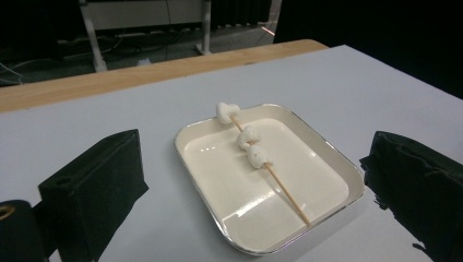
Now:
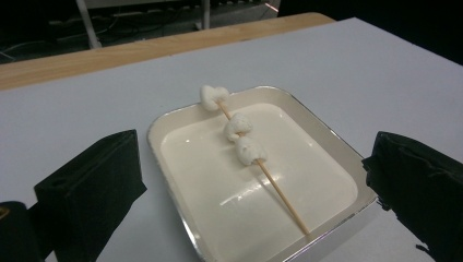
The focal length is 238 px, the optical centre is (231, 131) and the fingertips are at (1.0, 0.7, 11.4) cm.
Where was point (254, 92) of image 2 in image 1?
[261, 109]
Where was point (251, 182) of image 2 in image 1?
[261, 182]
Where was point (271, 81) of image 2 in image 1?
[274, 100]
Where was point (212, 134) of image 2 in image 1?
[226, 143]
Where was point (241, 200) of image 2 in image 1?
[253, 196]
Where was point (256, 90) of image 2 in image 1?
[262, 107]
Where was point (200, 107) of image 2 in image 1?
[216, 121]
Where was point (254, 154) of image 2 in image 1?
[264, 159]
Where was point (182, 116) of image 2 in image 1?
[201, 128]
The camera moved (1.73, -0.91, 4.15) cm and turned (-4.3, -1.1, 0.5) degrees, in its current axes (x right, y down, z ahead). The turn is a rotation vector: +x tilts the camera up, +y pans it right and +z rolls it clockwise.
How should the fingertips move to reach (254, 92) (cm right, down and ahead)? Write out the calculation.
Same point in image 1: (261, 109)
Lens distortion: small, but the parallax is too slight for a reliable depth
Estimated depth ≈ 25.3 cm
Right of the camera = (x − centre x) × depth ÷ focal length = (254 − 231) × 25.3 ÷ 238 = 2.4 cm
Down from the camera = (y − centre y) × depth ÷ focal length = (92 − 131) × 25.3 ÷ 238 = -4.1 cm
From the fingertips = (right, down, depth) − fingertips = (2.4, -4.1, 25.3) − (1.0, 0.7, 11.4) = (1.4, -4.8, 13.9) cm
Would closing now pinch that exact spot? no
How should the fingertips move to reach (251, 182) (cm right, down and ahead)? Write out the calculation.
Same point in image 1: (261, 182)
Lens distortion: small
With the camera's turn undone = (261, 182) rotated by (4.3, 1.1, -0.5) degrees = (266, 163)
Parallax in y = 163 − 182 = -19 px
Pixels from centre = 163 − 131 = 32 px
Depth = (focal length × move down − pixels from centre × move ahead) ÷ parallax = (238 × (-0.91) − 32 × 4.15) ÷ (-19) = (-216.58 − 132.8) ÷ (-19) = -349.38 ÷ (-19) = 18.4 cm
Right of the camera = (x − centre x) × depth ÷ focal length = (251 − 231) × 18.4 ÷ 238 = 1.5 cm
Down from the camera = (y − centre y) × depth ÷ focal length = (182 − 131) × 18.4 ÷ 238 = 3.9 cm
From the fingertips = (right, down, depth) − fingertips = (1.5, 3.9, 18.4) − (1.0, 0.7, 11.4) = (0.5, 3.2, 7.0) cm
Would closing now pinch that exact spot? no
